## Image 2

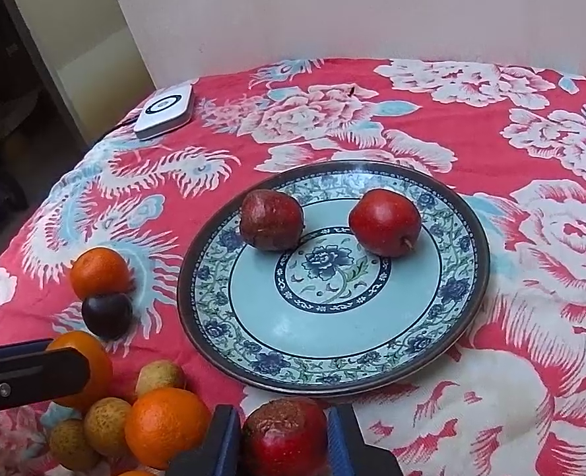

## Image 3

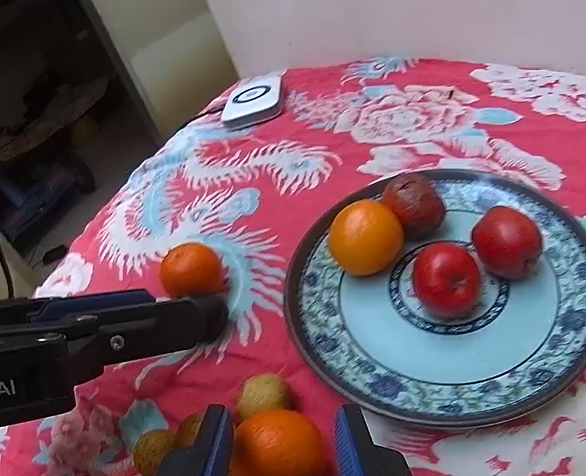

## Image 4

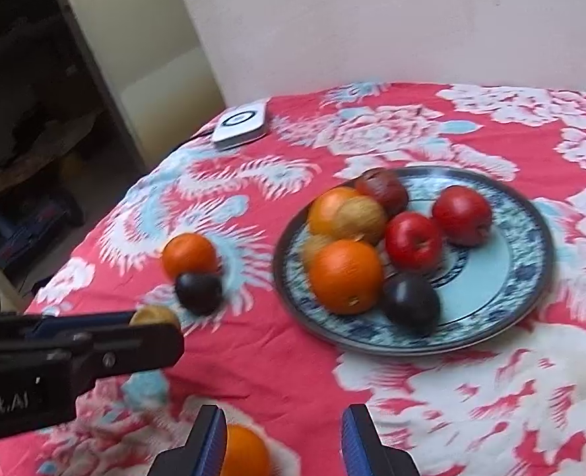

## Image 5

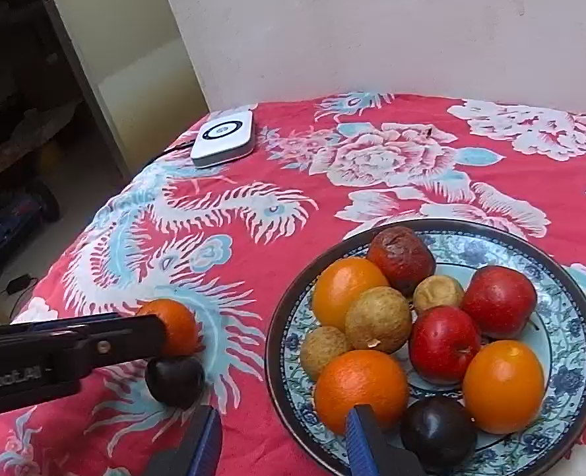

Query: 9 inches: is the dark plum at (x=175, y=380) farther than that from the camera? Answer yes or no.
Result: No.
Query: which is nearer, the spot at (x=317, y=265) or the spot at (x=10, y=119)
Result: It's the spot at (x=317, y=265).
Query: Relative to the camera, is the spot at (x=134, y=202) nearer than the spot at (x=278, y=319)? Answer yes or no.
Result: No.
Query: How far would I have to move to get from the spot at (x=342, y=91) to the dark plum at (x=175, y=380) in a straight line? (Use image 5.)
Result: Approximately 14.3 inches.
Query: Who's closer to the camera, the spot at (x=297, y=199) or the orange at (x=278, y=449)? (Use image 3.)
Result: The orange at (x=278, y=449) is in front.
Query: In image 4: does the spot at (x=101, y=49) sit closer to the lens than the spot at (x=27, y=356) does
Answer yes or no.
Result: No.
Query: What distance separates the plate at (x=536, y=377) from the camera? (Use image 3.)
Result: That's 4.9 inches.
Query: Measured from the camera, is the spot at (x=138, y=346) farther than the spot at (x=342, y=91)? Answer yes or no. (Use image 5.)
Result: No.
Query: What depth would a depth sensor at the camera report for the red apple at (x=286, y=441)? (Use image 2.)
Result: Its depth is about 4.3 inches.
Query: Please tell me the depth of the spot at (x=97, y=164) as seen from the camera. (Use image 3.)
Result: Roughly 79.2 inches.
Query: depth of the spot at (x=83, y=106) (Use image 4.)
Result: Maybe 109.9 inches.
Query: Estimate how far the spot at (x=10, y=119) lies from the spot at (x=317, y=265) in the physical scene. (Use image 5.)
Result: roughly 134.4 inches
